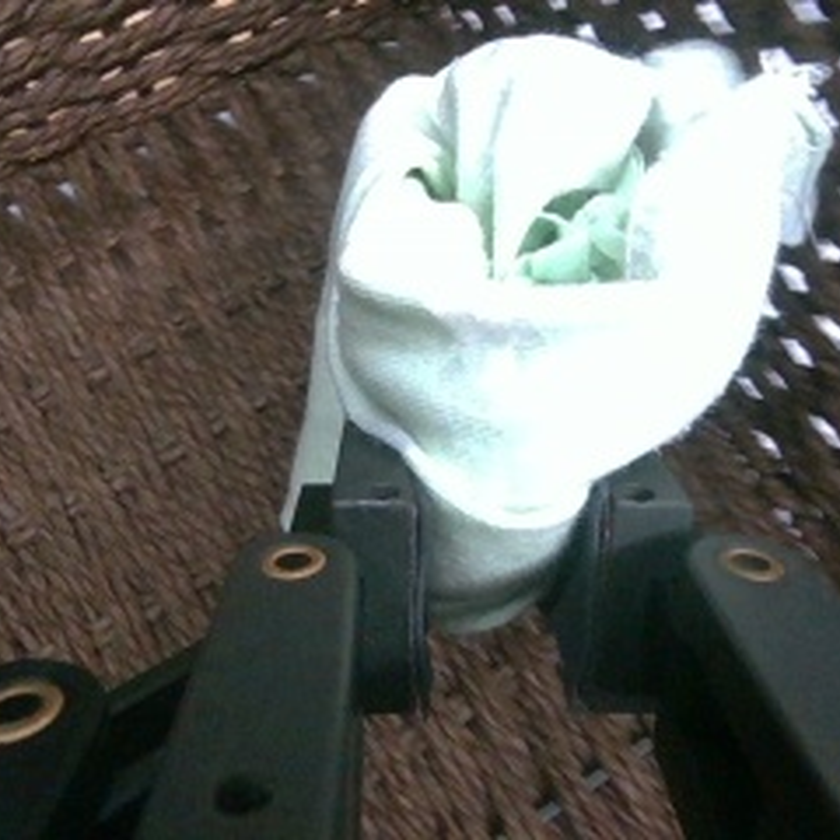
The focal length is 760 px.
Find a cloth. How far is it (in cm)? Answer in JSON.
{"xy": [516, 376], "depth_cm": 7.7}
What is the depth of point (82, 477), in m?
0.167
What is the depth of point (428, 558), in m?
0.090
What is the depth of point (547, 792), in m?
0.152
